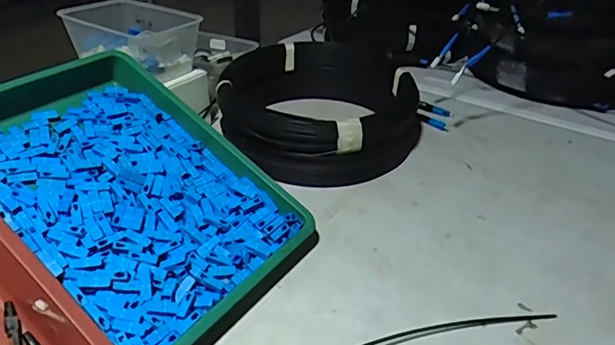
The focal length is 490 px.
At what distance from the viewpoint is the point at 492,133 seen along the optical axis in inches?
28.12

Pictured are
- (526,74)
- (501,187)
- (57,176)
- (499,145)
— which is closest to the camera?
(57,176)

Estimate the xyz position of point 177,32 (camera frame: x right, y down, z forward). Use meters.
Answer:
(-0.176, -0.191, 0.657)

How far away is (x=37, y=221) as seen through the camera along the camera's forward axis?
41.5 centimetres

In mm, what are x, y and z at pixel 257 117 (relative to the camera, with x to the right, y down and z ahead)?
(-59, -65, 578)

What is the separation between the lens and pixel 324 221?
54.5cm

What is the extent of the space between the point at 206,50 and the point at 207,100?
186 mm

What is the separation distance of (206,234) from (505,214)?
330 mm

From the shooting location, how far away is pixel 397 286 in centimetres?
46.3

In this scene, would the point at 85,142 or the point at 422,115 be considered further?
the point at 422,115

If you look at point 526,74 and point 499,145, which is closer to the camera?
point 499,145

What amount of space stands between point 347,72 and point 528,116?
291mm

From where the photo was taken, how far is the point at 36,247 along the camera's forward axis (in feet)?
1.301

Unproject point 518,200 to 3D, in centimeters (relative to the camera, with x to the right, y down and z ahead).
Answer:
(24.5, 3.3, 57.9)

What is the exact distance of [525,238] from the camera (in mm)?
525

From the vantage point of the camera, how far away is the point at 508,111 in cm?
78.9

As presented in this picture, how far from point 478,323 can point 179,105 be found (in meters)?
0.371

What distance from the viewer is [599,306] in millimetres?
458

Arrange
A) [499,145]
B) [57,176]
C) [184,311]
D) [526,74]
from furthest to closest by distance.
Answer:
[526,74] → [499,145] → [57,176] → [184,311]

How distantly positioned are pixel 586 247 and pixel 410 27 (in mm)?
496

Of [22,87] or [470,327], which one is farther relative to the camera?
[22,87]

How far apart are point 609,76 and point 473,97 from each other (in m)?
0.196

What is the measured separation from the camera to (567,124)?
29.62 inches
